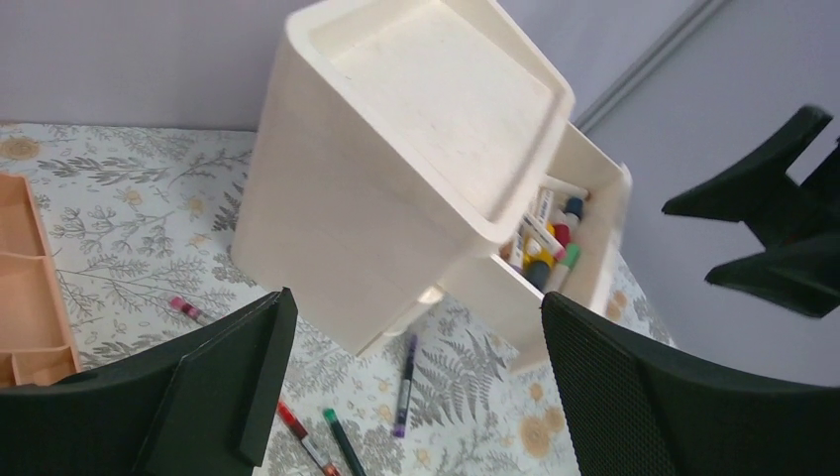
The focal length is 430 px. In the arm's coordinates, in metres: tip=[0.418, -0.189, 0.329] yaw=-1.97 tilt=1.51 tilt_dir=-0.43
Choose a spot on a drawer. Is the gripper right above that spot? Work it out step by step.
Drawer: at (482, 282)
Spot straight below the gripper: (264, 448)
Error right in the picture ≈ 0.107 m
Error up in the picture ≈ 0.092 m
Picture right, in the arm's axes = (cos(yaw), sin(yaw)) = (cos(-1.97), sin(-1.97)) = (-0.389, -0.921)
Picture up, in the arm's axes = (-sin(yaw), cos(yaw)) = (0.921, -0.389)
Move = error right * picture right + error up * picture up = 0.107 * (-0.389, -0.921) + 0.092 * (0.921, -0.389) = (0.043, -0.134) m
Target = tip + move = (0.418, -0.189) + (0.043, -0.134) = (0.461, -0.323) m
Length of the move = sqrt(0.043^2 + (-0.134)^2) = 0.141 m
Lined up (within 0.02 m)? 0.141 >= 0.02, so no
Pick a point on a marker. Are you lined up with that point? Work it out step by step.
Marker: at (342, 440)
Spot straight below the gripper: (264, 448)
Error right in the picture ≈ 0.069 m
Error up in the picture ≈ 0.011 m
Picture right, in the arm's axes = (cos(yaw), sin(yaw)) = (cos(-1.97), sin(-1.97)) = (-0.389, -0.921)
Picture up, in the arm's axes = (-sin(yaw), cos(yaw)) = (0.921, -0.389)
Move = error right * picture right + error up * picture up = 0.069 * (-0.389, -0.921) + 0.011 * (0.921, -0.389) = (-0.017, -0.068) m
Target = tip + move = (0.418, -0.189) + (-0.017, -0.068) = (0.401, -0.257) m
Length of the move = sqrt((-0.017)^2 + (-0.068)^2) = 0.070 m
Lined up (within 0.02 m)? 0.070 >= 0.02, so no
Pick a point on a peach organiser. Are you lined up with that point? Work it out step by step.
Peach organiser: at (39, 357)
Spot straight below the gripper: (264, 448)
Error right in the picture ≈ -0.175 m
Error up in the picture ≈ 0.038 m
Picture right, in the arm's axes = (cos(yaw), sin(yaw)) = (cos(-1.97), sin(-1.97)) = (-0.389, -0.921)
Picture up, in the arm's axes = (-sin(yaw), cos(yaw)) = (0.921, -0.389)
Move = error right * picture right + error up * picture up = -0.175 * (-0.389, -0.921) + 0.038 * (0.921, -0.389) = (0.103, 0.146) m
Target = tip + move = (0.418, -0.189) + (0.103, 0.146) = (0.521, -0.043) m
Length of the move = sqrt(0.103^2 + 0.146^2) = 0.179 m
Lined up (within 0.02 m)? 0.179 >= 0.02, so no
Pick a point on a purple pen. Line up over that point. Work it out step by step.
Purple pen: at (403, 401)
Spot straight below the gripper: (264, 448)
Error right in the picture ≈ 0.131 m
Error up in the picture ≈ 0.055 m
Picture right, in the arm's axes = (cos(yaw), sin(yaw)) = (cos(-1.97), sin(-1.97)) = (-0.389, -0.921)
Picture up, in the arm's axes = (-sin(yaw), cos(yaw)) = (0.921, -0.389)
Move = error right * picture right + error up * picture up = 0.131 * (-0.389, -0.921) + 0.055 * (0.921, -0.389) = (0.000, -0.142) m
Target = tip + move = (0.418, -0.189) + (0.000, -0.142) = (0.418, -0.331) m
Length of the move = sqrt(0.000^2 + (-0.142)^2) = 0.142 m
Lined up to begin with (within 0.02 m)? 0.142 >= 0.02, so no
